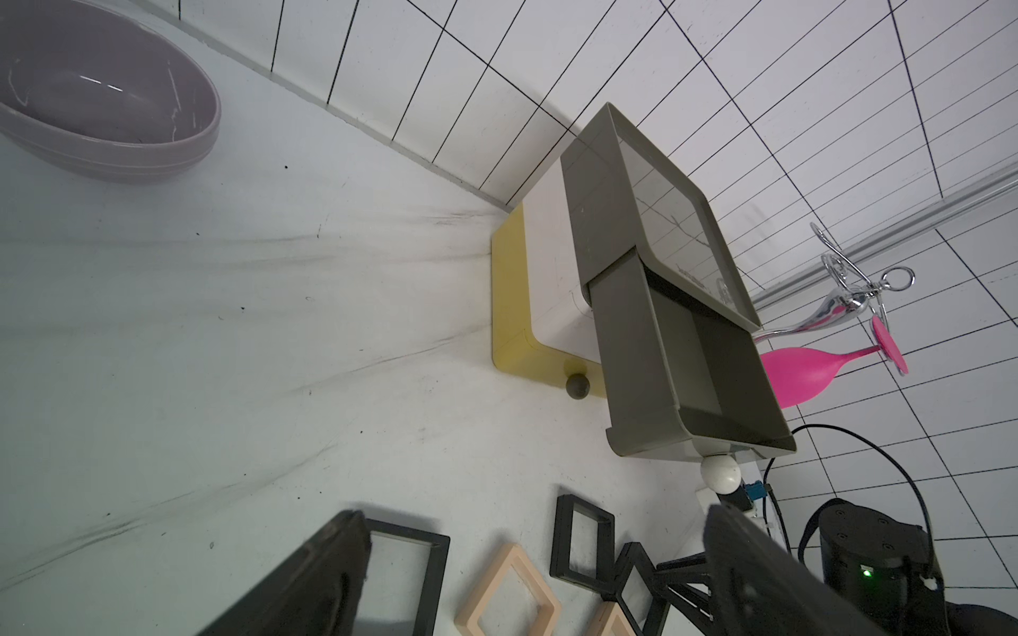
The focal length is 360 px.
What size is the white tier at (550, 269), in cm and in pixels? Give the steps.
True size ≈ 19.1 cm
Edge pixels: (533, 187), (568, 353)
Size in pixels = √((568 - 533)² + (353 - 187)²) = 170 px
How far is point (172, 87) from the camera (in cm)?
27.1
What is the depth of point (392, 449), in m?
0.296
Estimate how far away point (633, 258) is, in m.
0.276
